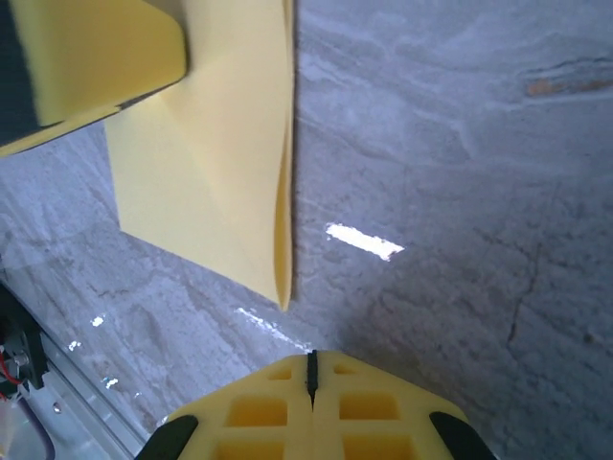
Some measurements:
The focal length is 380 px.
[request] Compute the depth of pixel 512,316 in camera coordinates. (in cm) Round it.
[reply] 7 centimetres
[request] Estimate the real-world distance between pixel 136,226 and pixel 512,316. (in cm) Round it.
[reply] 13 centimetres
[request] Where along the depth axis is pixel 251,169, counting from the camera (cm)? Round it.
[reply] 10 centimetres
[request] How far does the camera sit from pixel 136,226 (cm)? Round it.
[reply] 15 centimetres
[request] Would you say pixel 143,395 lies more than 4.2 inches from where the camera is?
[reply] Yes
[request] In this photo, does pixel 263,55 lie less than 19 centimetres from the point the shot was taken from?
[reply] Yes
